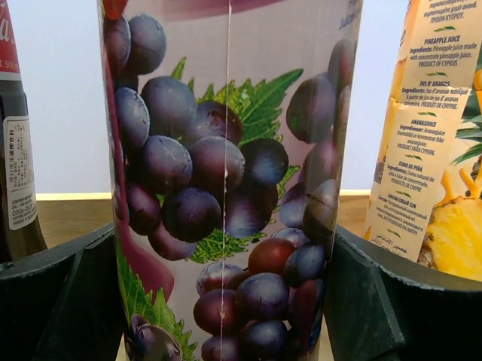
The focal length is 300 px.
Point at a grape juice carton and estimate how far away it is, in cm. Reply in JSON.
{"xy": [228, 92], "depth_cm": 6.8}
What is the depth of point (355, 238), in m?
0.107
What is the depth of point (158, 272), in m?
0.082
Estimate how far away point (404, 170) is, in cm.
14.8
